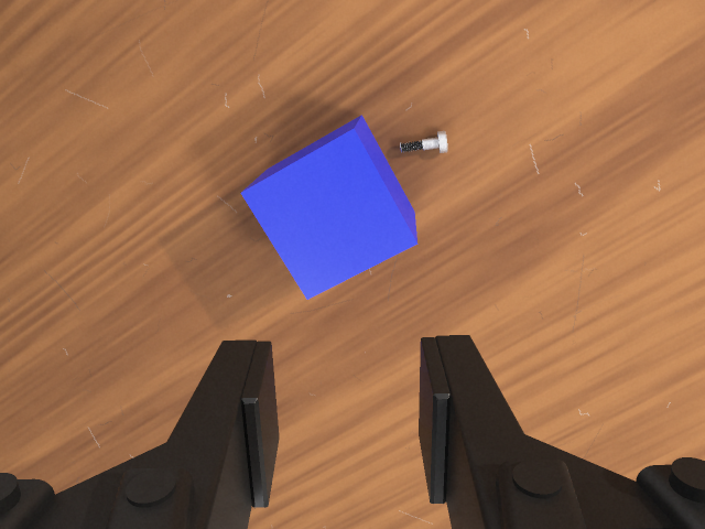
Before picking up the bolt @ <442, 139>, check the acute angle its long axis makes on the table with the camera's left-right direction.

~9°.

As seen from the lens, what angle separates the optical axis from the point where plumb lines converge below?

~20°.

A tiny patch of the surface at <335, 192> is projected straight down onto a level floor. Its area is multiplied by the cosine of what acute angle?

~0°.

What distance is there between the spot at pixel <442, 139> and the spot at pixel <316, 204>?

~3 inches.

